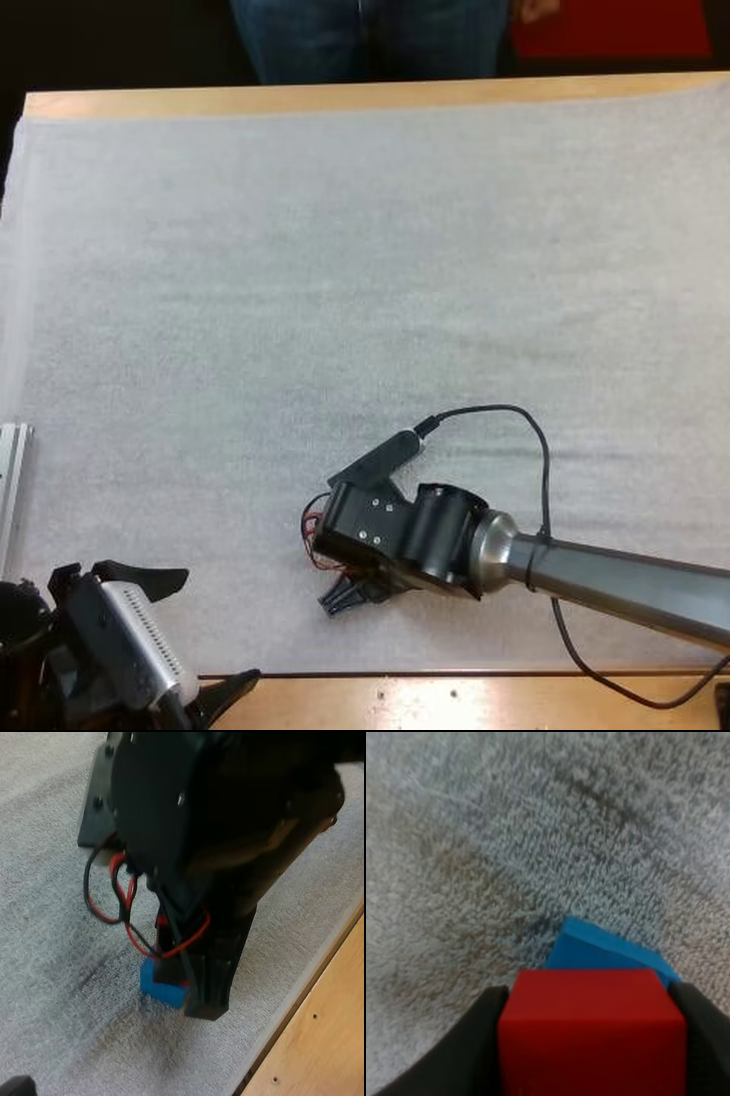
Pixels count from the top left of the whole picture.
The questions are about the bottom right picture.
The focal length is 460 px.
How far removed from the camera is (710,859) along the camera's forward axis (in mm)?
167

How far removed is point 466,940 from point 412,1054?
5.2 cm

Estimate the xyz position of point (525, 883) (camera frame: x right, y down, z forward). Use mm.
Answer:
(-8, -12, 175)

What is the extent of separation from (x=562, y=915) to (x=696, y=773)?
0.230 feet

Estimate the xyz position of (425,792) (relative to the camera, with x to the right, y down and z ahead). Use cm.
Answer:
(-4.5, -4.4, 17.3)

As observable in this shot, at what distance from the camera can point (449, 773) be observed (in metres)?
0.172

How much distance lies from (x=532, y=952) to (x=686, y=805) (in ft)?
0.257

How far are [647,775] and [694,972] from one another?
0.075 metres

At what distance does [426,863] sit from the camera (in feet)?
0.581

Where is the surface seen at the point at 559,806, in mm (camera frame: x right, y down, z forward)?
(4, -39, 170)

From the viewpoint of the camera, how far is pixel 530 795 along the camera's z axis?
17.0cm

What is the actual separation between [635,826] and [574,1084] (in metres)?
0.099

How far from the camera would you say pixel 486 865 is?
6.89 inches

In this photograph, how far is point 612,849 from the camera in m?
0.170

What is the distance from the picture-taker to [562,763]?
167 mm

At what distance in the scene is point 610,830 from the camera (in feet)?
0.555

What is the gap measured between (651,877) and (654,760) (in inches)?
1.64

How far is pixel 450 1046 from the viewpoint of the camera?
0.304 feet
